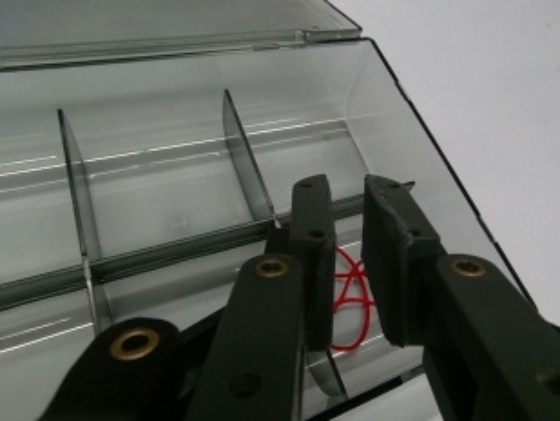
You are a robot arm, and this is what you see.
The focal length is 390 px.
Q: Tell me which of the point at (71, 51) and the point at (20, 156) is more distant from the lens.
1) the point at (71, 51)
2) the point at (20, 156)
A: 2
Q: How far from the point at (20, 156) is the point at (540, 142)?
1) 484 mm
2) 70 mm
3) 254 mm
4) 133 mm
A: 3
Q: Which is the more faraway one, the point at (287, 37) or the point at (247, 95)?
1) the point at (247, 95)
2) the point at (287, 37)
A: 1
Q: In this picture, how far from the camera is the point at (540, 142)?
1) 212 mm
2) 98 mm
A: 1
Q: What's the distance to the point at (361, 44) from the camera position?
1) 158 mm
2) 303 mm
A: 1
Q: Work out how far the point at (424, 162) is from the camera's viewpoint.
1) 87 mm
2) 144 mm
A: 2
Q: Using depth, how far is the point at (287, 37) from the point at (424, 162)?
1) 33 mm
2) 71 mm
A: 2
